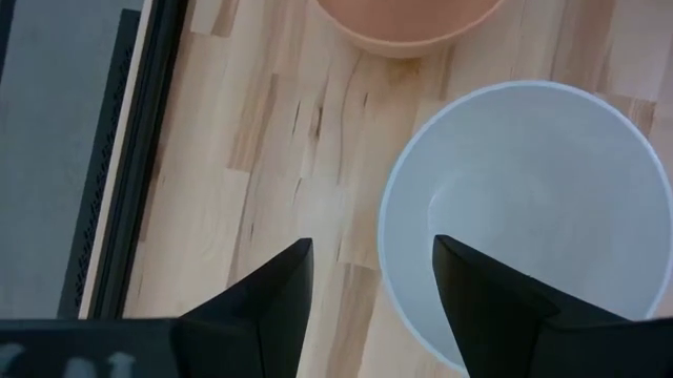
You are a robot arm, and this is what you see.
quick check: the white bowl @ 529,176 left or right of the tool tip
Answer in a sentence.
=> The lateral correction needed for the white bowl @ 529,176 is to the right.
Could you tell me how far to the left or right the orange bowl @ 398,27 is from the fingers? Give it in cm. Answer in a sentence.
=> The TCP must translate sideways to align with the orange bowl @ 398,27, by 3.8 centimeters to the right.
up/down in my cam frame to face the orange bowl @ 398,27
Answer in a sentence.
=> Going by the hand-eye camera, the hand must shift toward the orange bowl @ 398,27 up.
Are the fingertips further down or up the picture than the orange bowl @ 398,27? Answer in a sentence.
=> In the picture, the fingertips appear further down.
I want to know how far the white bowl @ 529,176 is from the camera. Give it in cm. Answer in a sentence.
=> Looking through the camera, the white bowl @ 529,176 is about 24.6 centimeters away.
